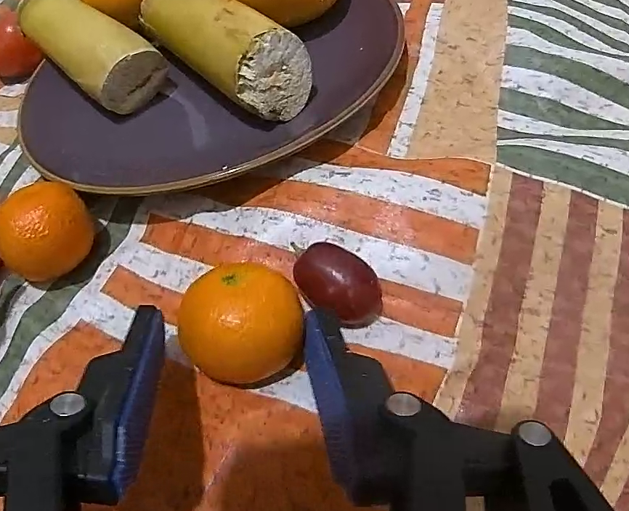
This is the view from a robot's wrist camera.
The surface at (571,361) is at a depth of 0.123 metres.
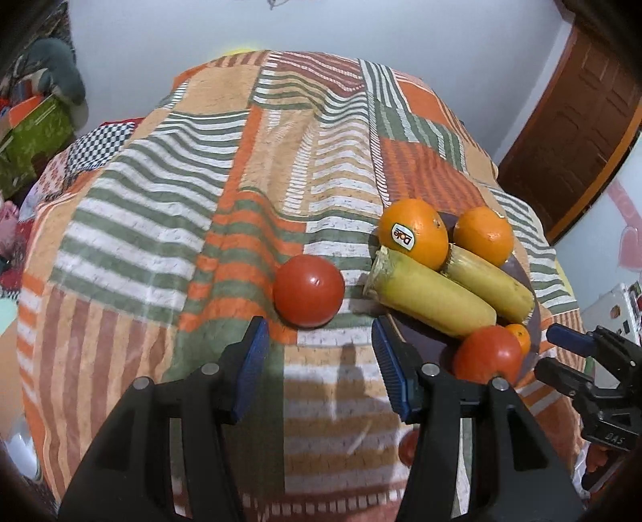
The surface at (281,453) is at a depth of 0.105 metres.
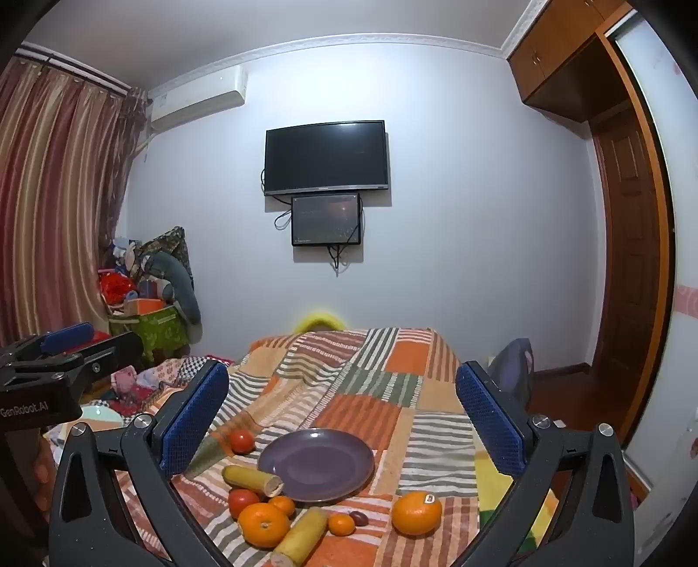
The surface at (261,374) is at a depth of 0.708 metres.
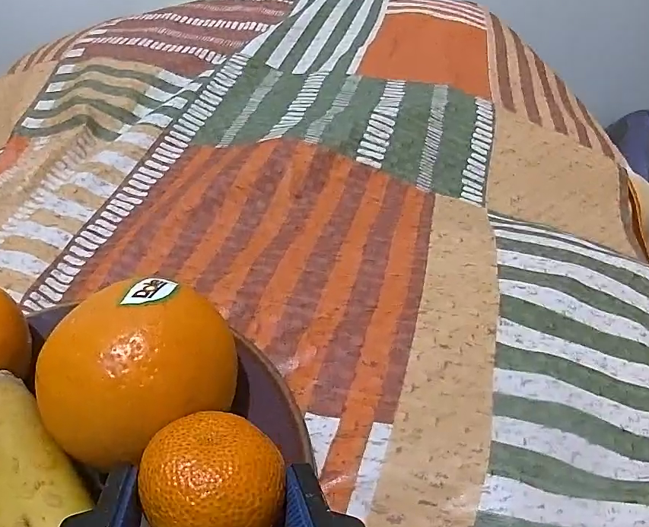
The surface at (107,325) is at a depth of 0.122 metres.
